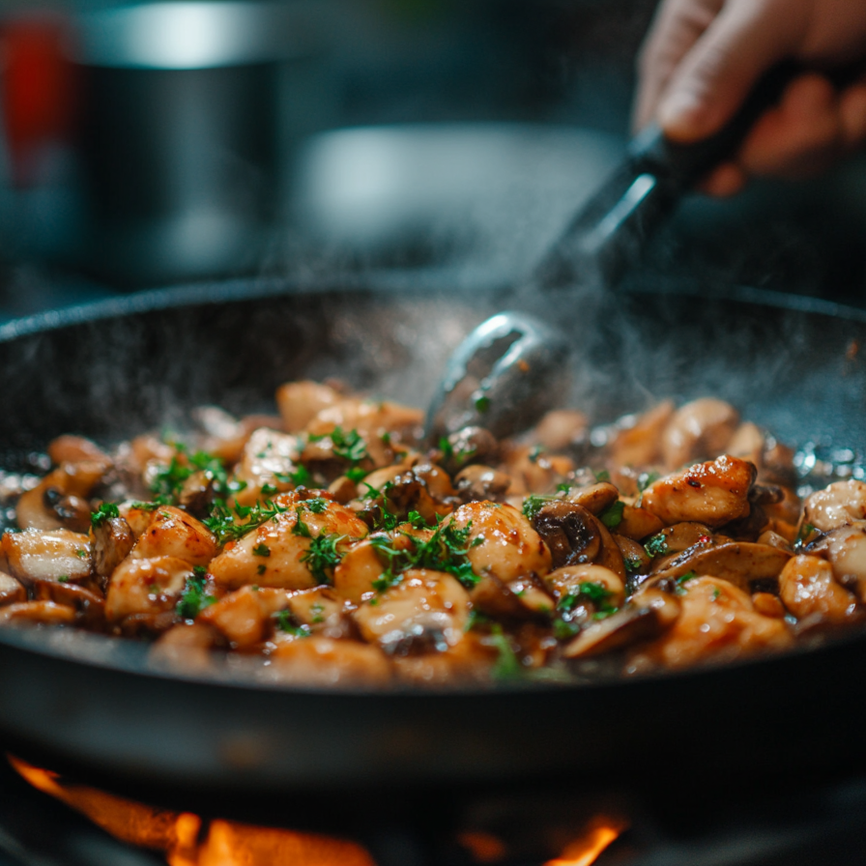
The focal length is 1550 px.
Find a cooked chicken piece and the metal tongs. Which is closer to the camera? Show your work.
Cooked chicken piece: pixel (292, 545), depth ≈ 39.0 cm
Metal tongs: pixel (581, 256), depth ≈ 49.6 cm
Comparison: 39.0 < 49.6
Closer: cooked chicken piece
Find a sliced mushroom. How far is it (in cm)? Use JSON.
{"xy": [729, 562], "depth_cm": 39.3}
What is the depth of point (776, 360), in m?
0.525
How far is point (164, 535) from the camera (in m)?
0.403
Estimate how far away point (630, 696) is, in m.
0.295
